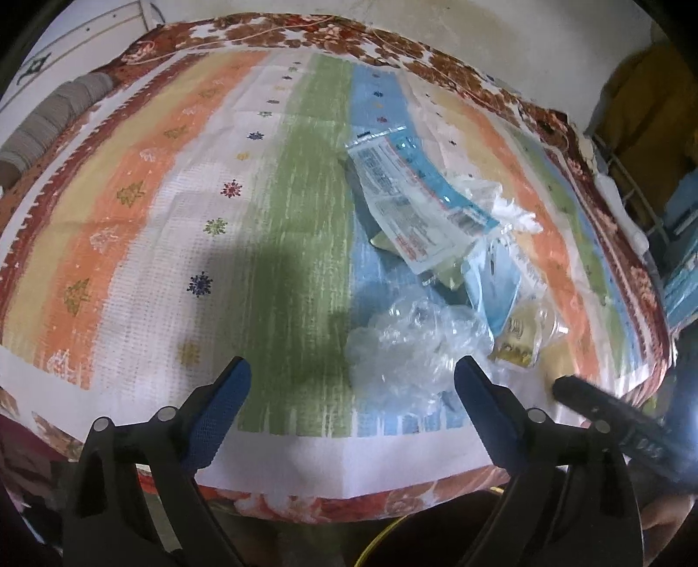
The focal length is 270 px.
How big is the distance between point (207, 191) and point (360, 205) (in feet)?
0.559

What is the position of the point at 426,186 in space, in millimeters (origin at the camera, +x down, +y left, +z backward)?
(-108, -77, -262)

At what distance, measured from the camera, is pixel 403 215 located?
0.243 meters

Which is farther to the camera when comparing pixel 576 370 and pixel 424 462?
pixel 576 370

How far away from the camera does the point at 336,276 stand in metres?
0.239

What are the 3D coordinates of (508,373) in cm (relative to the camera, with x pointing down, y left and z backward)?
(8.8, -16.1, -23.5)

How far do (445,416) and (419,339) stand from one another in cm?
9.5

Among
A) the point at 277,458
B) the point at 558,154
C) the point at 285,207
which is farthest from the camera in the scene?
the point at 558,154

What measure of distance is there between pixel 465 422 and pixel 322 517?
0.149 metres

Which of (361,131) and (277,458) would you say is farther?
(361,131)

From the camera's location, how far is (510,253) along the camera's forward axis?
0.900 ft

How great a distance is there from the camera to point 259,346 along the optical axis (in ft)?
0.632

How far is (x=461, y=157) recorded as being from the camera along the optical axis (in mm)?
409

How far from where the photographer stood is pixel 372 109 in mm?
413

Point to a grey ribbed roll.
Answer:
(53,114)

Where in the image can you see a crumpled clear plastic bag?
(410,345)

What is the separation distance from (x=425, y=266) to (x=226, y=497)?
0.801ft

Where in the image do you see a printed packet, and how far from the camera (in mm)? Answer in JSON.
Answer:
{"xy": [410, 196], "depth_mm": 256}

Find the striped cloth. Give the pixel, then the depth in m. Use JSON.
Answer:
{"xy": [175, 210], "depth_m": 0.223}

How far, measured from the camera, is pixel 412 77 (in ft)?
1.889

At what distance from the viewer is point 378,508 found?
165 mm
